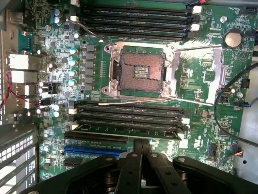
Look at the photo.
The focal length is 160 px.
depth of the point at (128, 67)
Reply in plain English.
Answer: It's roughly 21.1 centimeters from the lens.
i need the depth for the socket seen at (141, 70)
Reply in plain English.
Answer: Roughly 21.2 centimeters from the viewpoint.
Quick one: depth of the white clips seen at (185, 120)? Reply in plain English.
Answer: I'd estimate 20.3 centimeters.
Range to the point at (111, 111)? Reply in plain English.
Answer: Close to 21.8 centimeters.
